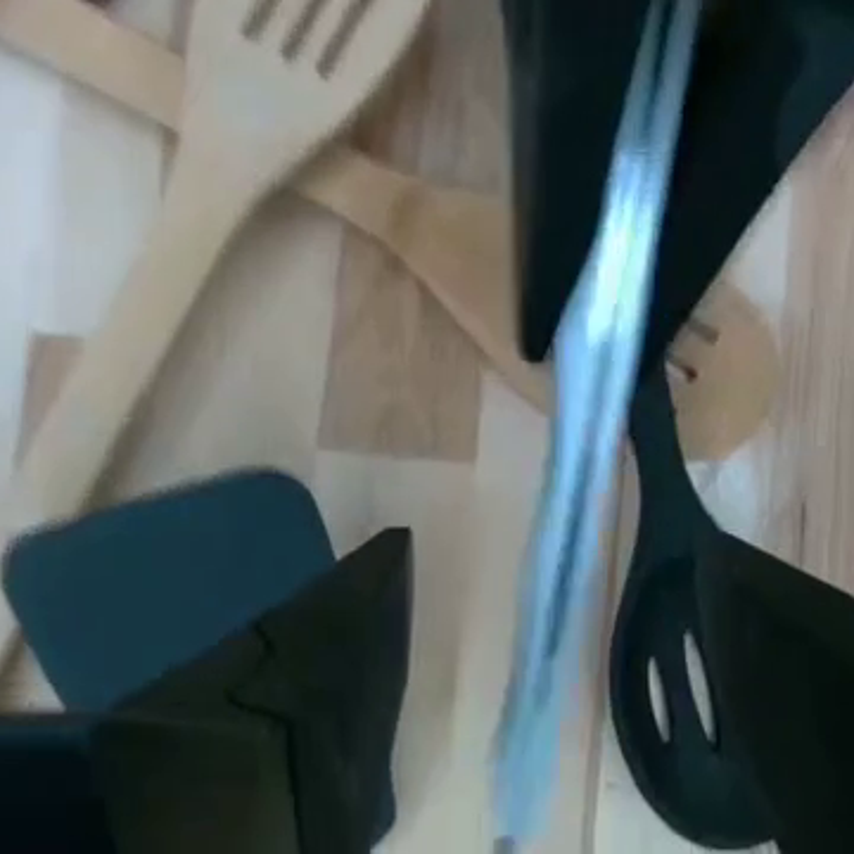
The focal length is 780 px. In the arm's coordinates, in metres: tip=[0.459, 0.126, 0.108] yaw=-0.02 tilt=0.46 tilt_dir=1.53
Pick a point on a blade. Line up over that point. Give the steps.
Blade: at (591, 357)
Going straight down, the gripper lands at: (559, 561)
Offset right in the picture ~ 0.003 m
Offset up in the picture ~ 0.028 m
Picture right, in the arm's axes = (cos(yaw), sin(yaw)) = (cos(-0.02), sin(-0.02)) = (1.000, -0.020)
Picture up, in the arm's axes = (-sin(yaw), cos(yaw)) = (0.020, 1.000)
Move = offset right * picture right + offset up * picture up = 0.003 * (1.000, -0.020) + 0.028 * (0.020, 1.000) = (0.004, 0.028) m
Target = tip + move = (0.459, 0.126) + (0.004, 0.028) = (0.463, 0.154) m
Distance to move = sqrt(0.004**2 + 0.028**2) = 0.028 m
Already lined up (within 0.02 m)? 0.028 >= 0.02, so no
